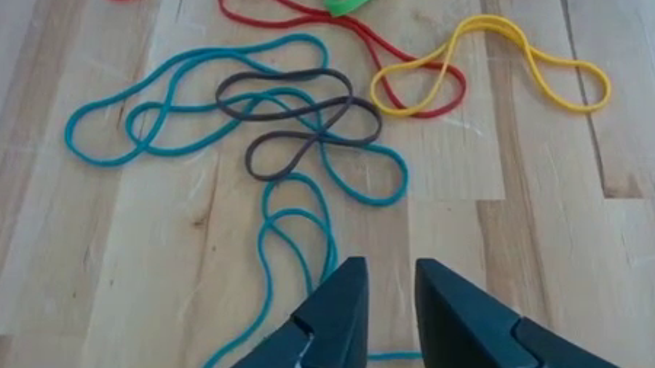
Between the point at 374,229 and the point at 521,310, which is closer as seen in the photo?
the point at 521,310

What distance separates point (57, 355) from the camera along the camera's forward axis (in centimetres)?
19.3

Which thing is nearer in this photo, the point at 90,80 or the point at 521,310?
the point at 521,310

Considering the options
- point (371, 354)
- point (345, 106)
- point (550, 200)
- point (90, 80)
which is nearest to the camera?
point (371, 354)

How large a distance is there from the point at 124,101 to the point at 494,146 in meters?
0.183

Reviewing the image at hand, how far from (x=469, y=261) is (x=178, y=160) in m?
0.140

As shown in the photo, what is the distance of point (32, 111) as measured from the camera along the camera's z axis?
24.8 cm

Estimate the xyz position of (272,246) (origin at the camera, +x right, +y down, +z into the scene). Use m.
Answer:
(-0.023, 0.027, 0.205)

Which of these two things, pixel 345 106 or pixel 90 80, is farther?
pixel 90 80

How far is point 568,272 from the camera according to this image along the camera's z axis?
18.9cm

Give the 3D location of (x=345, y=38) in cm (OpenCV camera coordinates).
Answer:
(1.0, -7.6, 25.2)

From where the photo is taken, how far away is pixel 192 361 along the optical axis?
18.7cm

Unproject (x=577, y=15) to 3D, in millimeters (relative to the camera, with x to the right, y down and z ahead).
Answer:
(133, -90, 246)

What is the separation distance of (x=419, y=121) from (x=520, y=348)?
0.564 ft

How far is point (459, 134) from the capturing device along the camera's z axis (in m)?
0.221

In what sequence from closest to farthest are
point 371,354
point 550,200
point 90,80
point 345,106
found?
point 371,354 → point 550,200 → point 345,106 → point 90,80

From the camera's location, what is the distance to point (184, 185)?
0.222 meters

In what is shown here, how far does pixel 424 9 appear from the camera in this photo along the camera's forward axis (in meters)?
0.256

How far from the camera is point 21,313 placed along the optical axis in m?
0.202

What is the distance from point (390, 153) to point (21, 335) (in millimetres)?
174

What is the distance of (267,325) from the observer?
0.191 metres

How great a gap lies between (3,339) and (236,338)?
3.80 inches

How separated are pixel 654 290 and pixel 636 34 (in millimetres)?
136
